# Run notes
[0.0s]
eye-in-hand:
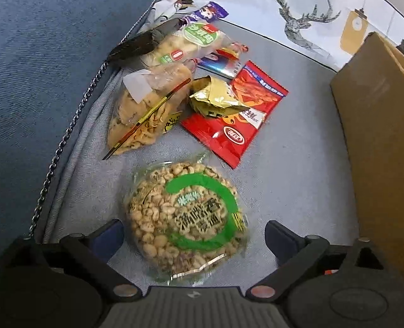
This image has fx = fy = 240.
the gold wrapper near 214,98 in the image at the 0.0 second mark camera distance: 0.152 m
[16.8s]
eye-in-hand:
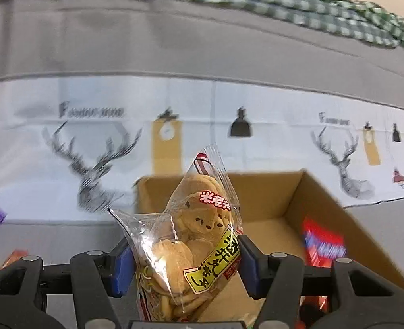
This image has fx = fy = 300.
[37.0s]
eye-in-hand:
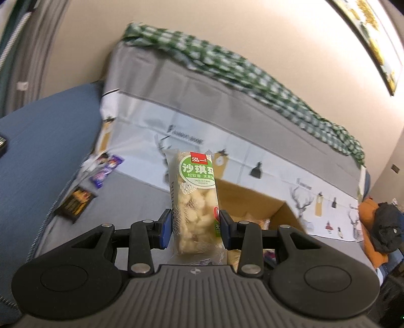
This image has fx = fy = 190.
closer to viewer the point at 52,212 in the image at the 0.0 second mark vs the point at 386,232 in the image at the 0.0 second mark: the point at 52,212 in the image at the 0.0 second mark
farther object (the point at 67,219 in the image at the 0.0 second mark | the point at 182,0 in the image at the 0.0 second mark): the point at 182,0 in the image at the 0.0 second mark
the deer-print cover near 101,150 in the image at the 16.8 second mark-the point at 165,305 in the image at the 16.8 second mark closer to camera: the point at 165,305 in the image at the 16.8 second mark
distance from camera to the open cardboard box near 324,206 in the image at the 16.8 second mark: 0.435 m
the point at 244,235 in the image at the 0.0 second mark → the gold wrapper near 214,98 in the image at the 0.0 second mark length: 0.092 m
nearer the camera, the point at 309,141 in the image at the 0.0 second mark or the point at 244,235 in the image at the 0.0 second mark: the point at 244,235 in the image at the 0.0 second mark
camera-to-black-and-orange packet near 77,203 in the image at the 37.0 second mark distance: 0.334 m
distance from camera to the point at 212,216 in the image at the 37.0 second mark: 0.148 m
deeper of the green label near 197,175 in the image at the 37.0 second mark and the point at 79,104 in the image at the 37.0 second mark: the point at 79,104 in the image at the 37.0 second mark
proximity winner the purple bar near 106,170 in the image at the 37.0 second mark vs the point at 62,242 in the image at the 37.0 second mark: the point at 62,242 in the image at the 37.0 second mark
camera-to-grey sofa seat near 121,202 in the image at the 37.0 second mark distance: 0.428 m
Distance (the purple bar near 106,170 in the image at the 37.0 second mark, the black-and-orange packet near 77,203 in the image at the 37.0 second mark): 0.141 m
